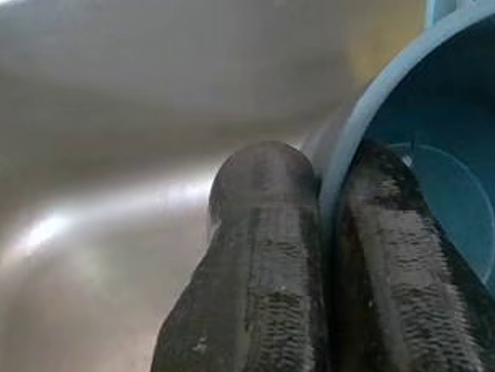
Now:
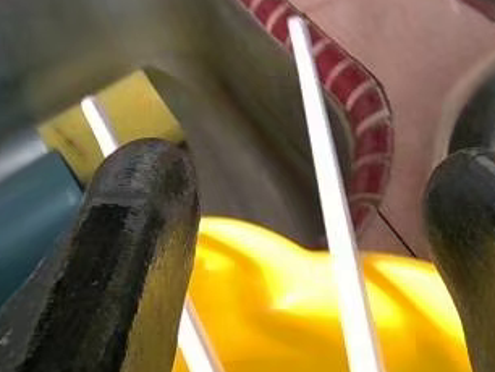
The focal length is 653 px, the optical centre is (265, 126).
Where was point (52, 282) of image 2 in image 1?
on the gripper
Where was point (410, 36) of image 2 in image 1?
out of view
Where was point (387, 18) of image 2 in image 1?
out of view
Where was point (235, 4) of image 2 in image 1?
out of view
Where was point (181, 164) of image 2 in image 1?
on the gripper
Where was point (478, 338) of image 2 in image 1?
on the gripper
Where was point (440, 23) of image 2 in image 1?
out of view
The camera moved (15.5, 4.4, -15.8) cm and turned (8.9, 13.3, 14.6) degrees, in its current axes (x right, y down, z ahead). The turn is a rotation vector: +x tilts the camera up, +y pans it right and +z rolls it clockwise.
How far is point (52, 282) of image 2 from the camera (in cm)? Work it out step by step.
Same point in image 1: it moves with the camera, so can't triangulate
Estimated depth ≈ 6.7 cm
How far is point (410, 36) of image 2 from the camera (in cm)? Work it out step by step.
Same point in image 1: out of view, so can't triangulate
Estimated depth ≈ 29.1 cm
